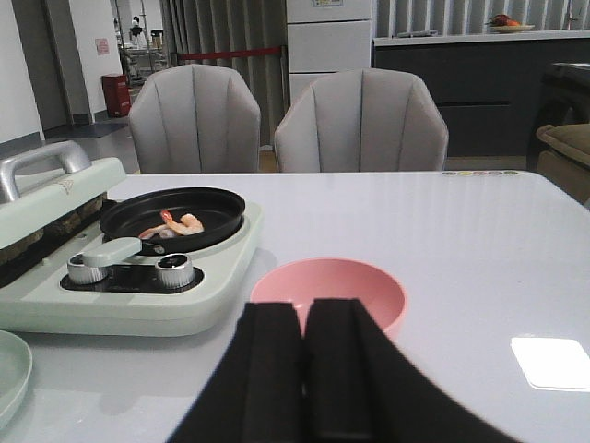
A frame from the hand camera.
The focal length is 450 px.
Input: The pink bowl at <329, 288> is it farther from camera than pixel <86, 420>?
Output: yes
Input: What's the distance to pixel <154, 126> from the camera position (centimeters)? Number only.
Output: 172.7
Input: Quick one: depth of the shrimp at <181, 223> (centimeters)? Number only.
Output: 52.6
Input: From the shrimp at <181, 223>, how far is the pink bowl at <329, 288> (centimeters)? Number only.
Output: 19.3
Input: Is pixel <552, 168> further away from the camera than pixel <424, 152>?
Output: yes
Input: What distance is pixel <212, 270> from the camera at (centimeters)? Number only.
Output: 43.3
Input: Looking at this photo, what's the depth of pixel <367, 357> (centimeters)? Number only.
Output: 8.6
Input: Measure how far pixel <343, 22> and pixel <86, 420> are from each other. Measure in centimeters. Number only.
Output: 310.1
